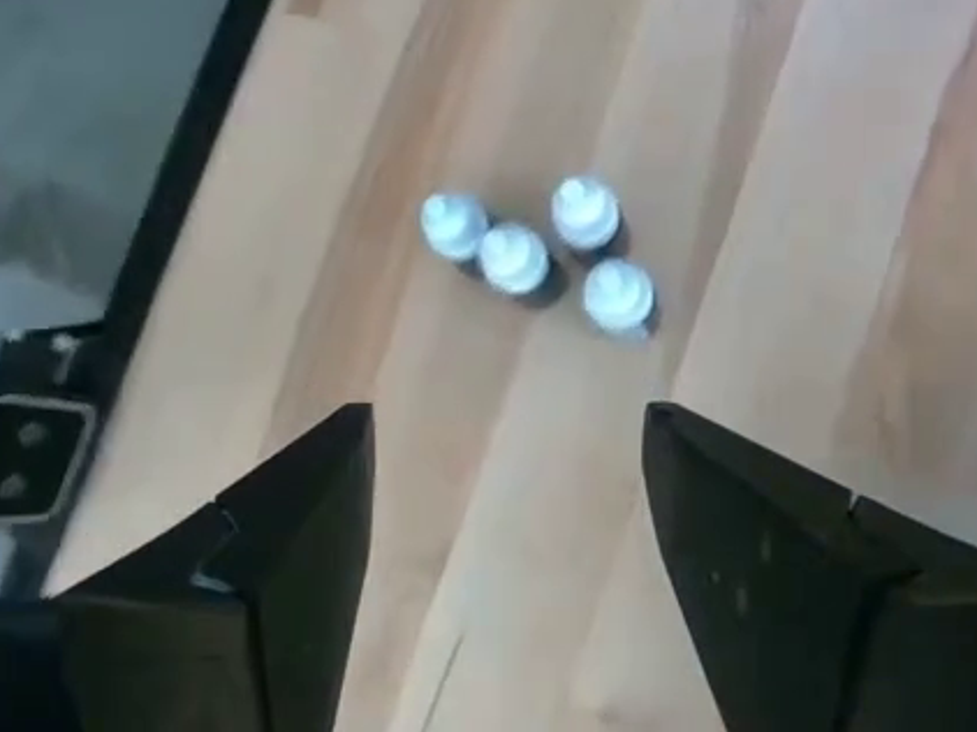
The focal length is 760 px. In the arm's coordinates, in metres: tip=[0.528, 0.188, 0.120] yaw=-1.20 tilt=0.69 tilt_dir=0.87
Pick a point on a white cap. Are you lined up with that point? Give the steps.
White cap: at (586, 207)
Going straight down, the gripper lands at: (636, 473)
Offset right in the image ≈ -0.003 m
Offset up in the image ≈ 0.064 m
Image right, in the arm's axes = (cos(yaw), sin(yaw)) = (cos(-1.20), sin(-1.20)) = (0.362, -0.932)
Image up, in the arm's axes = (-sin(yaw), cos(yaw)) = (0.932, 0.362)
Move = offset right × image right + offset up × image up = -0.003 × (0.362, -0.932) + 0.064 × (0.932, 0.362) = (0.059, 0.026) m
New position = tip + move = (0.528, 0.188) + (0.059, 0.026) = (0.587, 0.214) m
Distance to move = √(0.059² + 0.026²) = 0.064 m
Lined up (within 0.02 m)? 0.064 ≥ 0.02, so no
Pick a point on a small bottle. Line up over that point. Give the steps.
Small bottle: at (619, 283)
Going straight down, the gripper lands at: (636, 473)
Offset right in the image ≈ 0.003 m
Offset up in the image ≈ 0.046 m
Image right, in the arm's axes = (cos(yaw), sin(yaw)) = (cos(-1.20), sin(-1.20)) = (0.362, -0.932)
Image up, in the arm's axes = (-sin(yaw), cos(yaw)) = (0.932, 0.362)
Move = offset right × image right + offset up × image up = 0.003 × (0.362, -0.932) + 0.046 × (0.932, 0.362) = (0.044, 0.014) m
New position = tip + move = (0.528, 0.188) + (0.044, 0.014) = (0.572, 0.202) m
Distance to move = √(0.044² + 0.014²) = 0.046 m
Lined up to begin with (within 0.02 m)? 0.046 ≥ 0.02, so no
